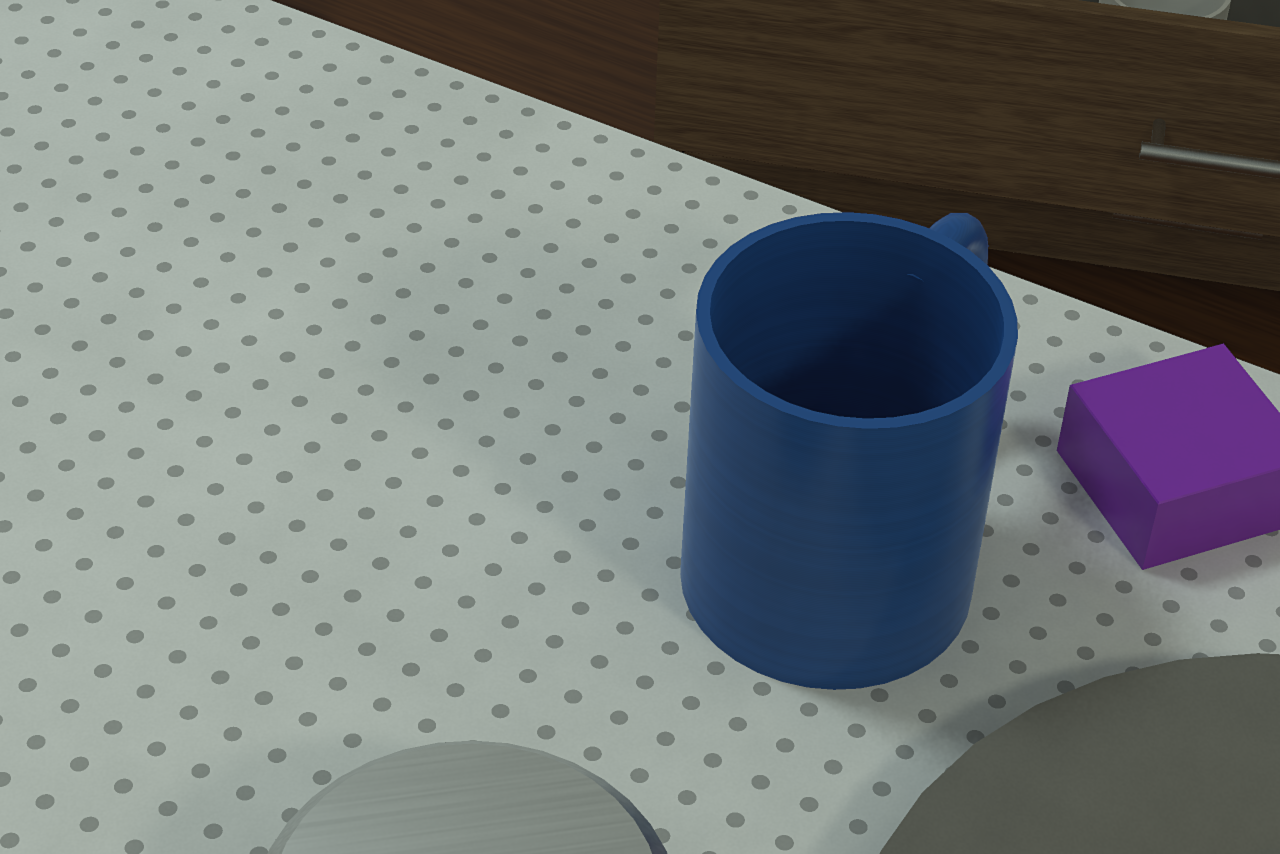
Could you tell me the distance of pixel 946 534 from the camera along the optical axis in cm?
57.2

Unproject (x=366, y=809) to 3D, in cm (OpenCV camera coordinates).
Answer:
(-5.5, 7.7, 52.6)

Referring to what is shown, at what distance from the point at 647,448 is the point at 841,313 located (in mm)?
72

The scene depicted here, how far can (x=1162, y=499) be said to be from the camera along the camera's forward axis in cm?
61.2

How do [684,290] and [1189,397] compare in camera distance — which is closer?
[1189,397]

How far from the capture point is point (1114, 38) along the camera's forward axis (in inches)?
62.77

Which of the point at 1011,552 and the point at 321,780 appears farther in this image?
the point at 1011,552

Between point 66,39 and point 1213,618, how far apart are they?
0.375m

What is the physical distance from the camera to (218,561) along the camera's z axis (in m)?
0.621

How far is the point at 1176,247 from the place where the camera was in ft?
6.147

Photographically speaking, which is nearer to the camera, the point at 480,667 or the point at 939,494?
the point at 939,494

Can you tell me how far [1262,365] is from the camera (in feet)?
6.032

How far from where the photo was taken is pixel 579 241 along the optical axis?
70.8 cm

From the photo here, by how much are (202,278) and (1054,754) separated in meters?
0.265

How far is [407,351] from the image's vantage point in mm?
675

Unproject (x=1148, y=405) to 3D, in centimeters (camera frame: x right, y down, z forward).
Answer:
(12.4, -0.5, 63.4)

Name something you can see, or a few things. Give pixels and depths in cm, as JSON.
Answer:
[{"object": "block", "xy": [1176, 454], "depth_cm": 62.3}]

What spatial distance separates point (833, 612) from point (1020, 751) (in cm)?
5.1
